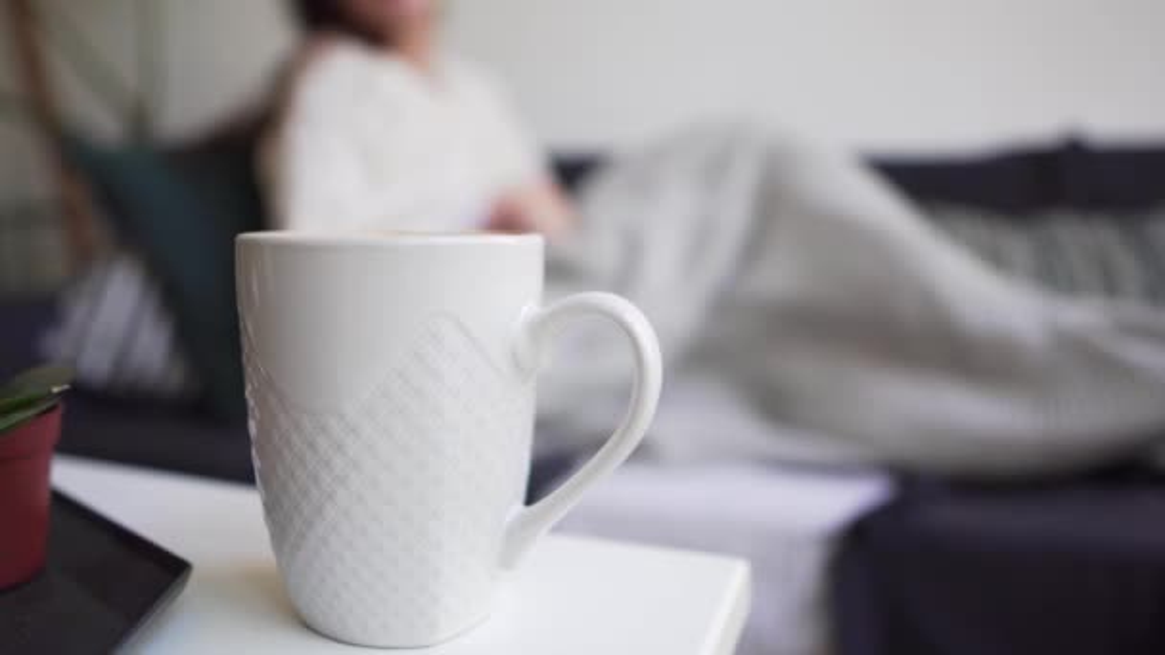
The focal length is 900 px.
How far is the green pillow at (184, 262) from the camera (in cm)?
103.4
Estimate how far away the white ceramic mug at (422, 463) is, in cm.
29.1
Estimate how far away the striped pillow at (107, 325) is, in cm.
107.7
